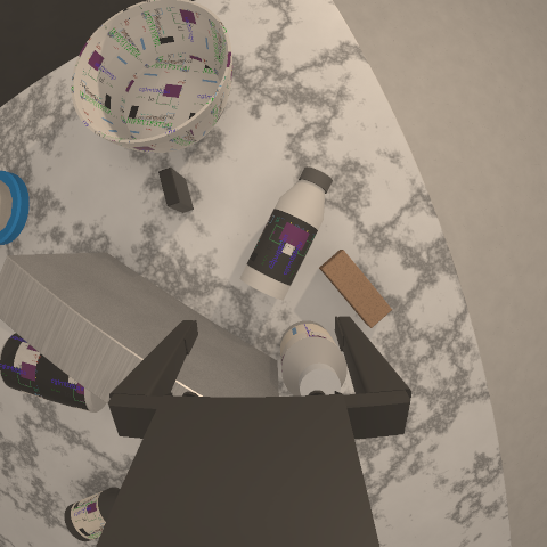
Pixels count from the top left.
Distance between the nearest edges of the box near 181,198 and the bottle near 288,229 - 7.4 cm
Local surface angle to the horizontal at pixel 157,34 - 78°
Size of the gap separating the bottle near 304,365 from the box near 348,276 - 3.5 cm
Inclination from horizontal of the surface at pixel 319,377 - 0°
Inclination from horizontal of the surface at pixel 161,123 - 0°
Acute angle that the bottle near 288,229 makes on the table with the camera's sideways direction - 64°
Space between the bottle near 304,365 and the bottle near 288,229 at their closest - 3.0 cm
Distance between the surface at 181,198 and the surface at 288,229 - 10.0 cm
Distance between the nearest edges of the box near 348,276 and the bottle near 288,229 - 1.9 cm
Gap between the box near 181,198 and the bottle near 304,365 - 15.5 cm
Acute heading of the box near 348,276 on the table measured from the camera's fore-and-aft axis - 40°
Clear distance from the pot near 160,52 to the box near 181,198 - 1.9 cm
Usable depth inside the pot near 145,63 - 8.9 cm
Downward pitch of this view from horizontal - 86°
